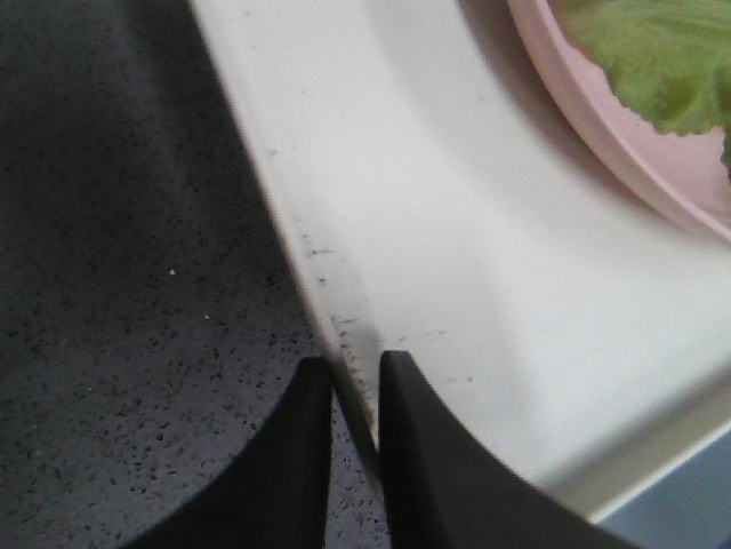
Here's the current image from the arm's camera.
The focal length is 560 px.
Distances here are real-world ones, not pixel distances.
Q1. What's the length of the vector from the point at (123, 485) to the point at (330, 332)?
A1. 12 cm

Q2. distance camera the point at (621, 118)
A2. 16 cm

Q3. Say the depth of the point at (374, 297).
A3. 13 cm

Q4. The point at (486, 130) closer than the point at (330, 332)?
A4. no

Q5. Less than 9 cm between the lens and the point at (525, 270)?
A5. no

Q6. distance from camera to the point at (615, 431)?
A6. 15 cm

Q7. dist the point at (621, 118) to the point at (615, 431)?
A7. 9 cm

